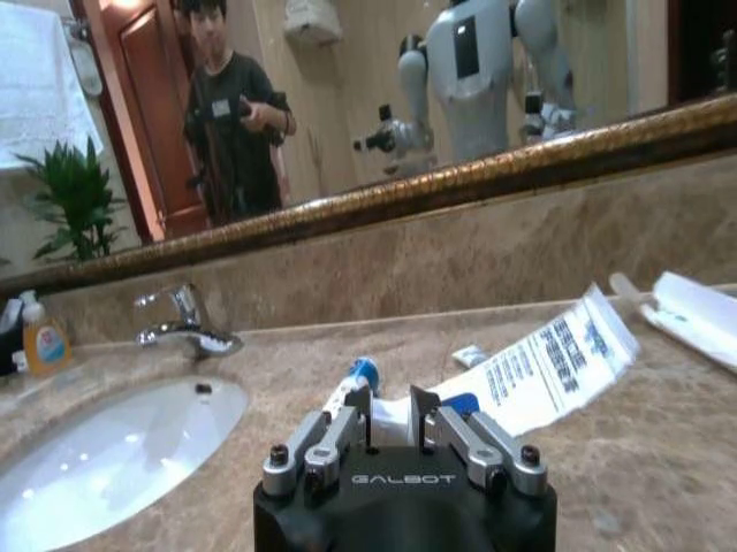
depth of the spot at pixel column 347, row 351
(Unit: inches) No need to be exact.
24
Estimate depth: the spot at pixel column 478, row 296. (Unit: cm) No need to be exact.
60
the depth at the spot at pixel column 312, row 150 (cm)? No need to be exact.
259
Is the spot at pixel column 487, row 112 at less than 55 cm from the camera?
Nope
